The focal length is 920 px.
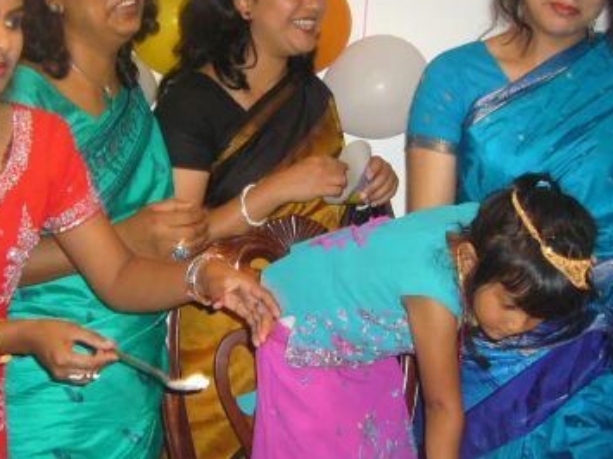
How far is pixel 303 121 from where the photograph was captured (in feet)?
7.65

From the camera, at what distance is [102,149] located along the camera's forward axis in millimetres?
1988

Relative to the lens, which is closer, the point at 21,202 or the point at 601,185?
the point at 21,202

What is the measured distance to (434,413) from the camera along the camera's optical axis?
1837 millimetres

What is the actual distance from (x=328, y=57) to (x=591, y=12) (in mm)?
764

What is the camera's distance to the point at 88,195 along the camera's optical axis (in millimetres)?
1795

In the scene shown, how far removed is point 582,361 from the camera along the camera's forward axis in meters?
2.04

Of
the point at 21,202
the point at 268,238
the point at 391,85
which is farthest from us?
the point at 391,85

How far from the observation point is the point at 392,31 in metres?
2.82

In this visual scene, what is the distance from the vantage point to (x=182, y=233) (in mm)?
1881

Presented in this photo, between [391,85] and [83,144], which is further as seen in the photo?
[391,85]

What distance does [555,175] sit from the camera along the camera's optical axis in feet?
7.11

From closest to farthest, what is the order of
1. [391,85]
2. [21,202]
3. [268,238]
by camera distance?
[21,202] → [268,238] → [391,85]

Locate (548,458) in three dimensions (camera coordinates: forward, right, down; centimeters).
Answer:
(206, 51, 49)

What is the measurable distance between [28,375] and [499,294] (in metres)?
0.97

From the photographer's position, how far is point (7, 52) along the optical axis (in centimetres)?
154

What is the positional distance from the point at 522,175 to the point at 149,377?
94 cm

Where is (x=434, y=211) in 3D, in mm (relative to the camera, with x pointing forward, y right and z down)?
(1917, 259, -38)

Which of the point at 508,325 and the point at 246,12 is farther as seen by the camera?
the point at 246,12

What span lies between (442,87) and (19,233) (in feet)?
3.39

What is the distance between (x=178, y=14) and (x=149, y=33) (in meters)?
0.16

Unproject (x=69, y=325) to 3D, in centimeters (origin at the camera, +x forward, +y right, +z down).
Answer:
(148, -38, 16)

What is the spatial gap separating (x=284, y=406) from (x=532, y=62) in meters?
1.01
